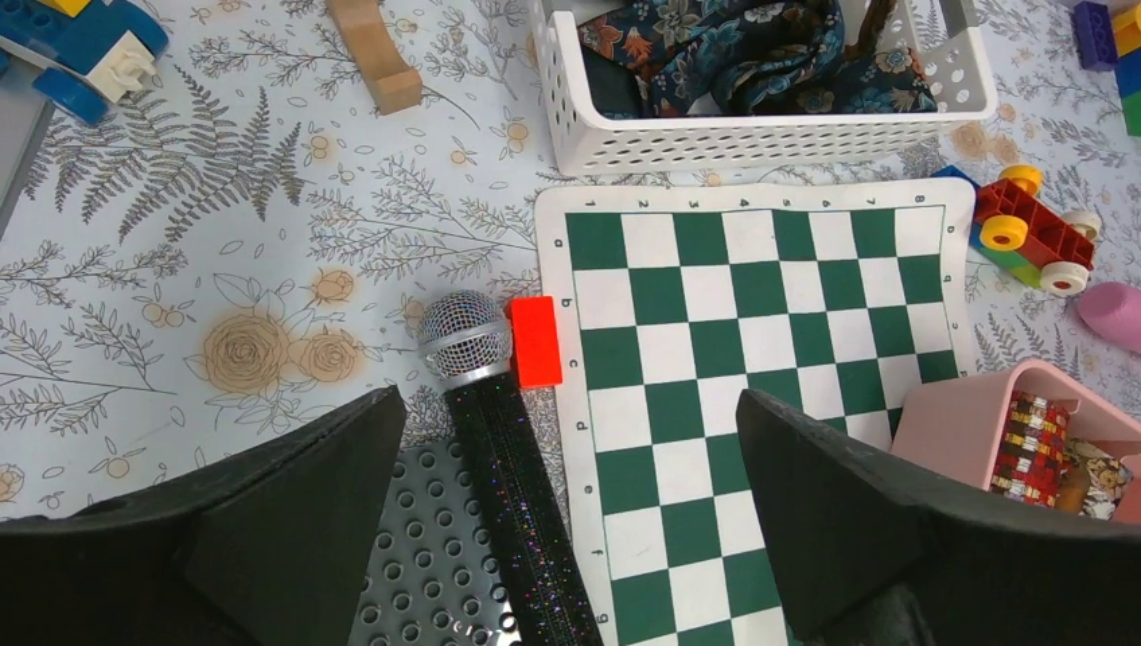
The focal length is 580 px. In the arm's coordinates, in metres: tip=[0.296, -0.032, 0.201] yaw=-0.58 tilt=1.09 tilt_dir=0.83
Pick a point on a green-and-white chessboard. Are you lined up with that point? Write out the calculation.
Green-and-white chessboard: pixel (770, 288)
Spot straight below the gripper: (481, 423)
Gap right in the image ≈ 0.200 m
Gap up in the image ≈ 0.095 m
Image right, in the arm's axes = (cos(yaw), sin(yaw)) = (cos(-0.58), sin(-0.58)) = (0.836, -0.548)
Image up, in the arm's axes = (-sin(yaw), cos(yaw)) = (0.548, 0.836)
Move = gap right × image right + gap up × image up = 0.200 × (0.836, -0.548) + 0.095 × (0.548, 0.836) = (0.219, -0.030) m
Target = tip + move = (0.296, -0.032) + (0.219, -0.030) = (0.515, -0.062) m
Length of the move = √(0.219² + (-0.030)²) = 0.221 m
Lined up (within 0.02 m)? 0.221 ≥ 0.02, so no
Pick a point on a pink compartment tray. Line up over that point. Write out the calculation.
Pink compartment tray: pixel (949, 434)
Spot straight below the gripper: (481, 423)
Gap right in the image ≈ 0.289 m
Gap up in the image ≈ -0.005 m
Image right, in the arm's axes = (cos(yaw), sin(yaw)) = (cos(-0.58), sin(-0.58)) = (0.836, -0.548)
Image up, in the arm's axes = (-sin(yaw), cos(yaw)) = (0.548, 0.836)
Move = gap right × image right + gap up × image up = 0.289 × (0.836, -0.548) + (-0.005) × (0.548, 0.836) = (0.239, -0.163) m
Target = tip + move = (0.296, -0.032) + (0.239, -0.163) = (0.535, -0.195) m
Length of the move = √(0.239² + (-0.163)²) = 0.289 m
Lined up before the move (within 0.02 m)? 0.289 ≥ 0.02, so no
